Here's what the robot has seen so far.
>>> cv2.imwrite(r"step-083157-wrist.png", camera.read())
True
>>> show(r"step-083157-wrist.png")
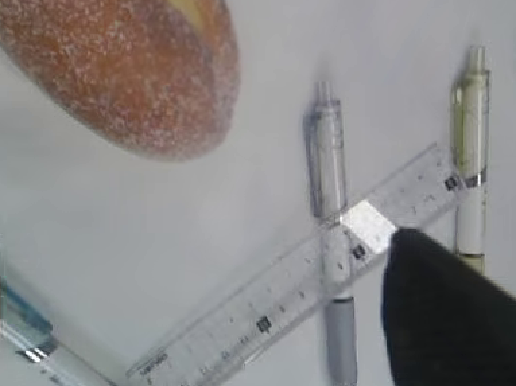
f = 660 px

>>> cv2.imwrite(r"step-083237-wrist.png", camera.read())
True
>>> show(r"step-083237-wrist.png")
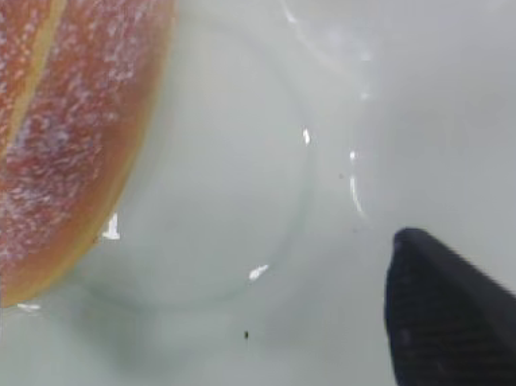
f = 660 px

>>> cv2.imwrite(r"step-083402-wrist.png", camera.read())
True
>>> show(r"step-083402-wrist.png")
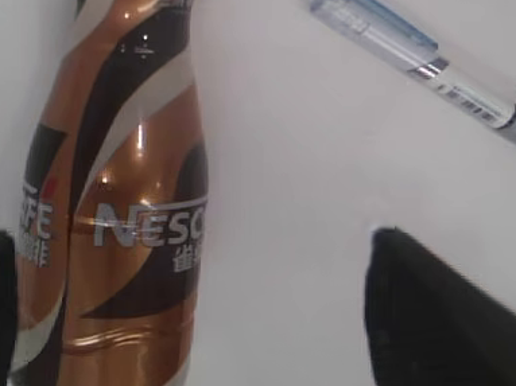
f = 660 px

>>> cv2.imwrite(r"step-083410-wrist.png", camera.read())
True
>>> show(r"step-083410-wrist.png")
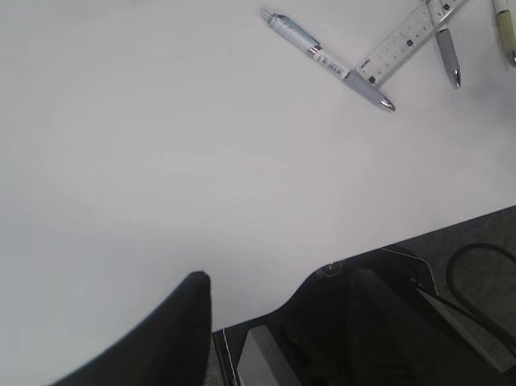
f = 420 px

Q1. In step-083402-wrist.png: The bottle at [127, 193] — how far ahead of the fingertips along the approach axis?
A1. Depth-wise, along the approach, the bottle at [127, 193] lies in front of the fingers by 2.4 in.

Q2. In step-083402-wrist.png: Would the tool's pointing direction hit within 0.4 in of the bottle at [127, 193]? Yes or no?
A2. no

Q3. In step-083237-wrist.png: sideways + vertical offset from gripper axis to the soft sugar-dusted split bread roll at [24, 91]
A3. To aim the arm at the soft sugar-dusted split bread roll at [24, 91], jog it 1.5 in to the left and 0.8 in up.

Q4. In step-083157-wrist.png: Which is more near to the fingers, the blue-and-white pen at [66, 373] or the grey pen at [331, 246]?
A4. In the comparison of the blue-and-white pen at [66, 373] and the grey pen at [331, 246], the gripper's nearest is the blue-and-white pen.

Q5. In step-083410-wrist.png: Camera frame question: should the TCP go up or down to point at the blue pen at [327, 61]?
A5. To aim directly at the blue pen at [327, 61], the end effector must shift, in its own camera frame, up.

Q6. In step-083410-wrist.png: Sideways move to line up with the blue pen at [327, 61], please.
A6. The TCP must translate sideways to align with the blue pen at [327, 61], by 1.7 in to the right.

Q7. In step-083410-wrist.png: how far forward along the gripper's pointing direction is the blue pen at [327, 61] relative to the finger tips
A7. The along-axis distance from the fingertips to the blue pen at [327, 61] works out to 11.4 in.

